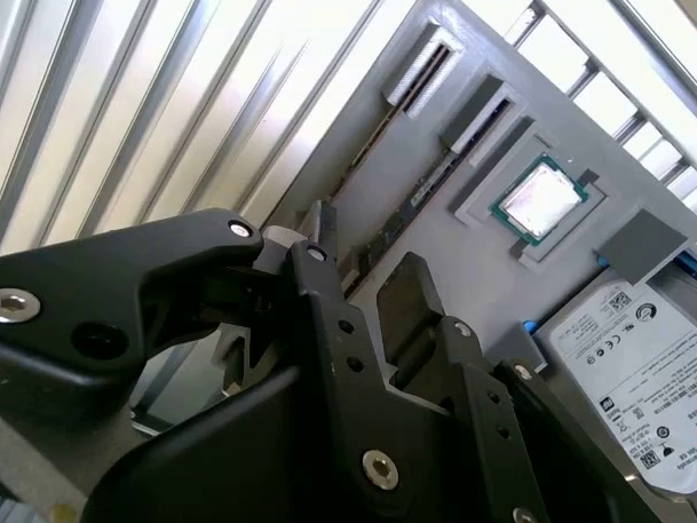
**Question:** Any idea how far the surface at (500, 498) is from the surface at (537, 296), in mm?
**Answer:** about 221 mm

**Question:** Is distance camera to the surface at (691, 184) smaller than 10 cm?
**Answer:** no

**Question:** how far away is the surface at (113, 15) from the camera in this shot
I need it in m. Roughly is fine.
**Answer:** about 0.20 m

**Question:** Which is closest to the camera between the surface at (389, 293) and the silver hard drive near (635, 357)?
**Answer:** the surface at (389, 293)

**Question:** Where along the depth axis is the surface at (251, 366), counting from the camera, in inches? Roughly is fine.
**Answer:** about 4 in

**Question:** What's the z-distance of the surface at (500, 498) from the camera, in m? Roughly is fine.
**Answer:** about 0.07 m

